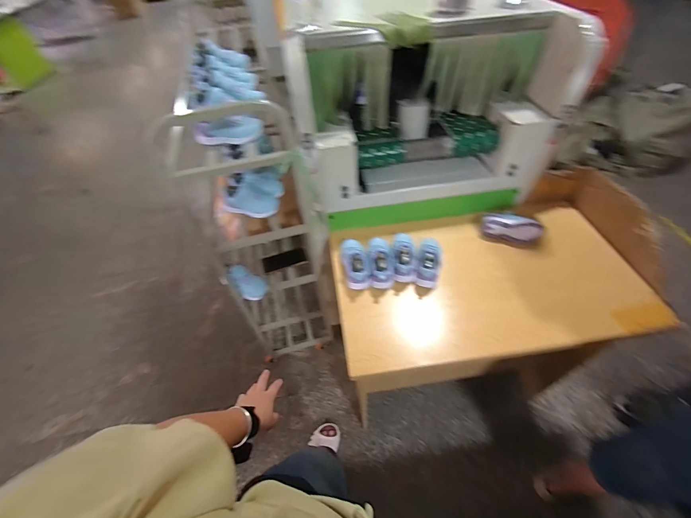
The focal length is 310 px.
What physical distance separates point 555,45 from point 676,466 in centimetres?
100.4

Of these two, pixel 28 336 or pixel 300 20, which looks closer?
pixel 300 20

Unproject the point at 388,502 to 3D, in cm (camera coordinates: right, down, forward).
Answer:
(16.3, 91.9, 116.4)

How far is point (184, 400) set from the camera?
152.0 centimetres

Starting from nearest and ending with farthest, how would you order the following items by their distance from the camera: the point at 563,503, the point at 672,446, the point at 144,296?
the point at 672,446
the point at 563,503
the point at 144,296

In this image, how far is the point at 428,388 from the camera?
1459mm

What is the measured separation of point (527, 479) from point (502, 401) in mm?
273

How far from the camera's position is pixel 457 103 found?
2.983ft

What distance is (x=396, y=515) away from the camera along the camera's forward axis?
113.6 centimetres

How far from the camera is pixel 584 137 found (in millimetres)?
2192

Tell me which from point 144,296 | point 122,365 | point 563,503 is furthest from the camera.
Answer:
point 144,296

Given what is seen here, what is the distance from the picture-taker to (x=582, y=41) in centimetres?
69.4

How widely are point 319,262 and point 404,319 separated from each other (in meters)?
0.386

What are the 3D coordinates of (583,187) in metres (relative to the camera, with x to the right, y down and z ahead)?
(0.725, -0.216, 0.938)

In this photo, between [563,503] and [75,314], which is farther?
[75,314]

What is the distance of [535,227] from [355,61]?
667 mm

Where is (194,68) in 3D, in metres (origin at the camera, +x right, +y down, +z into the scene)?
(-0.441, -0.558, 0.903)

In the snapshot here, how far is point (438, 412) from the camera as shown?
4.581 ft

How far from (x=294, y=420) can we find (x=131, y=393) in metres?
0.816

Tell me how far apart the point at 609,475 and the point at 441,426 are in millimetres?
561

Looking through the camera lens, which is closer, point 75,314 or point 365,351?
point 365,351

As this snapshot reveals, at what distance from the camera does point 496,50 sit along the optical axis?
0.807m

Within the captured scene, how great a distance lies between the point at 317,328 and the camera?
1.509 meters
